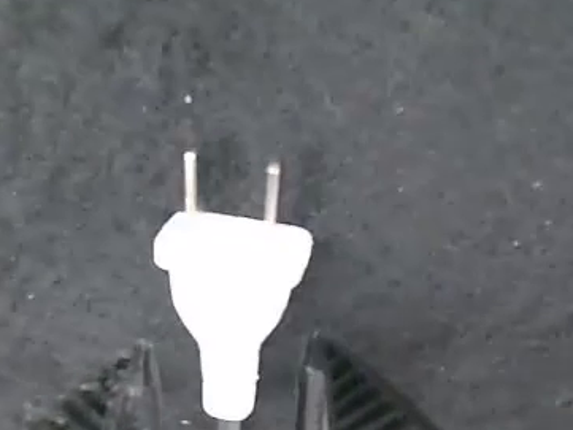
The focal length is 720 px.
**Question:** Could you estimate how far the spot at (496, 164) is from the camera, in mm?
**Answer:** It's about 121 mm away.

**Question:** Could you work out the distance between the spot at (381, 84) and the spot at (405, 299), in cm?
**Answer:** roughly 3.9 cm

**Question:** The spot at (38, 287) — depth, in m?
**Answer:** Depth: 0.126 m.

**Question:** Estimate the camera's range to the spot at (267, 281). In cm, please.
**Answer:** Somewhere near 11.2 cm.

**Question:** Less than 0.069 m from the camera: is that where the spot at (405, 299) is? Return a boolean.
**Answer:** False

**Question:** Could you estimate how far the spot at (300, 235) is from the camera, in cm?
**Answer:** Looks like 12.1 cm.

